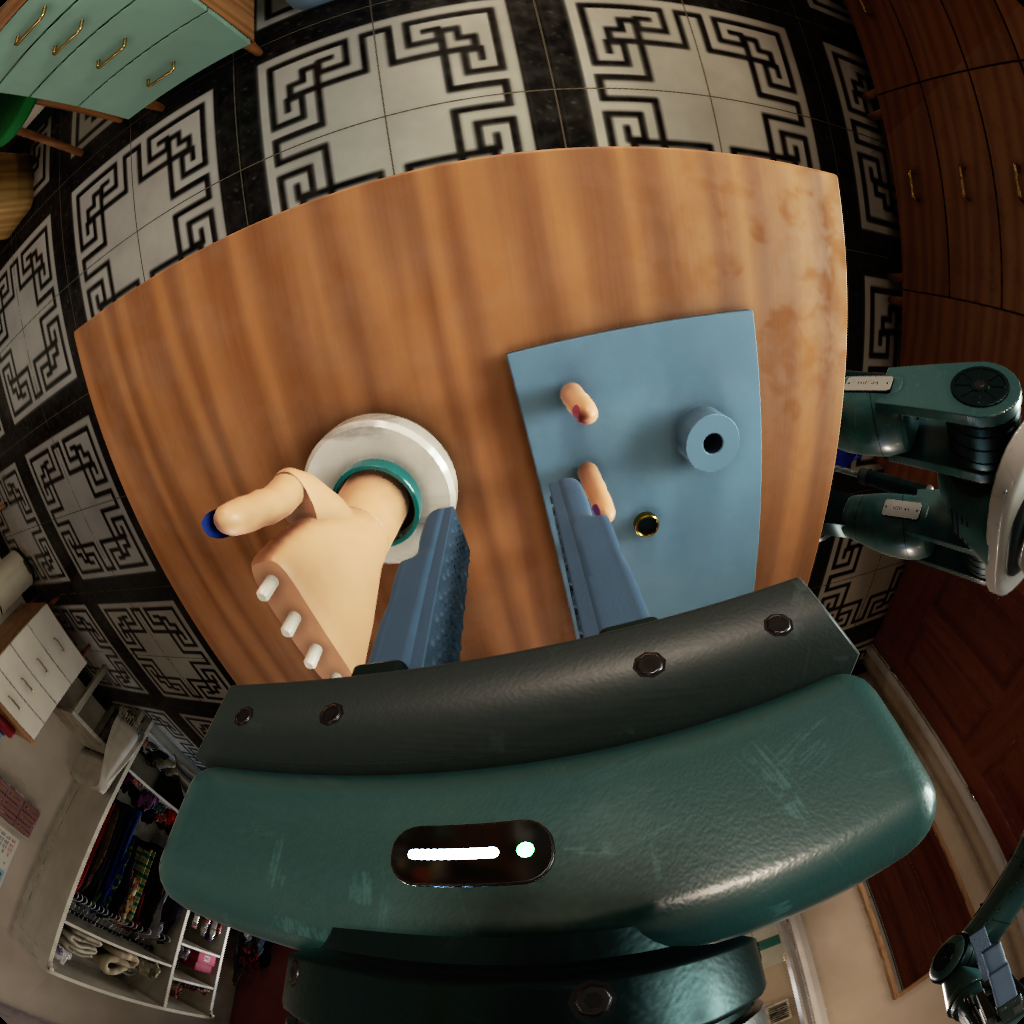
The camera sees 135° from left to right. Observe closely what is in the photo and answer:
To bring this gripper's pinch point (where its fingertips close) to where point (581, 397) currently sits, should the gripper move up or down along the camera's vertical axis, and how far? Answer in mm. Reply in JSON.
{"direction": "up", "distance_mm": 73}

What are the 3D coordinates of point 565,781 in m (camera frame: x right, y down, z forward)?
(0.006, 0.031, 0.044)

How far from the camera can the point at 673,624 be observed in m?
0.06

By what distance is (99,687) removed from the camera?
6.171ft

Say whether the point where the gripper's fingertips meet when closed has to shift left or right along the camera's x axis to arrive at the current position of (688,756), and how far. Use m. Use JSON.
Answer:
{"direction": "right", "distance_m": 0.022}

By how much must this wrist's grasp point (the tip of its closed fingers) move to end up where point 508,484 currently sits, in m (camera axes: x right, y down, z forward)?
(-0.001, -0.025, 0.205)

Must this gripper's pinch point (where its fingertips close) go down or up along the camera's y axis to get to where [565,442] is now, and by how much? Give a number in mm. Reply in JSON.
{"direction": "up", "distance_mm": 56}

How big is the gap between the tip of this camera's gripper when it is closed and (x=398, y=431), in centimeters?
18.6

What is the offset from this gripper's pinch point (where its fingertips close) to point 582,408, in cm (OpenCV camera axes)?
(4.3, -6.2, 9.3)

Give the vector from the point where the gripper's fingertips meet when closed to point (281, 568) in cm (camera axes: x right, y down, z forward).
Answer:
(-10.6, 2.4, 2.8)

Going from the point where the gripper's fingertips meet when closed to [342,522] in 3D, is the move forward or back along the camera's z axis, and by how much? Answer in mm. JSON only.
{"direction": "forward", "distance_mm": 89}

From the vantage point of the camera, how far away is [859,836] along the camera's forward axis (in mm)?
25

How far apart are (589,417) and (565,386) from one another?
0.07 m

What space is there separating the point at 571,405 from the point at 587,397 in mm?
11

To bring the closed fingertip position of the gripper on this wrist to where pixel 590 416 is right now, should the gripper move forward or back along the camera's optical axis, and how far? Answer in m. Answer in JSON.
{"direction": "forward", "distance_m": 0.091}

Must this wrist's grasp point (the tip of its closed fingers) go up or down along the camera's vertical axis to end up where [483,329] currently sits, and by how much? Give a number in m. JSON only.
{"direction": "up", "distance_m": 0.136}

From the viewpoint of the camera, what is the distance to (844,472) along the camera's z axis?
2.377 ft

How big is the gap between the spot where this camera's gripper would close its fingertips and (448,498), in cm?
18.9

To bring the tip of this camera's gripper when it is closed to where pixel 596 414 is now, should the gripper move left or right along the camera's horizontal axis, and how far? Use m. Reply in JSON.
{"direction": "right", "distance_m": 0.051}
